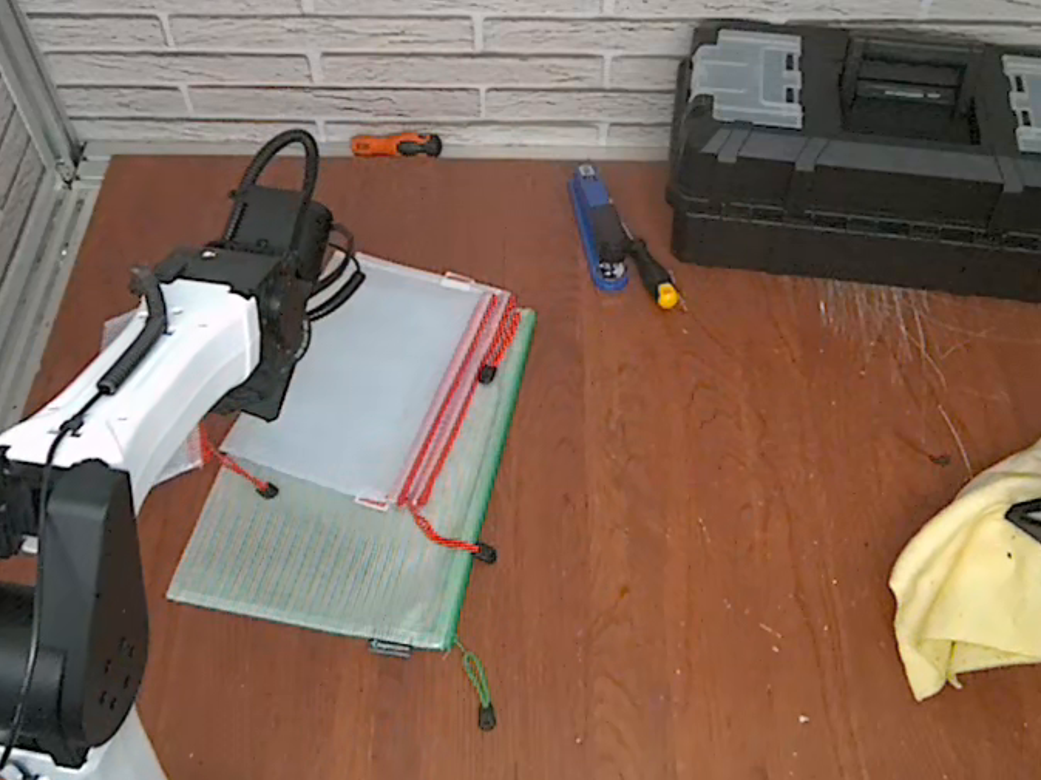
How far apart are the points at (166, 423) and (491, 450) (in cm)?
45.8
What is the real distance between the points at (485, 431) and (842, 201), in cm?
38.5
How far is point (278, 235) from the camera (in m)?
0.75
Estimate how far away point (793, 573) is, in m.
0.93
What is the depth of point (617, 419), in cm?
102.2
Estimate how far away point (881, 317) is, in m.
1.10
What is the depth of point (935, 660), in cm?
86.3
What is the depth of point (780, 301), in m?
1.11
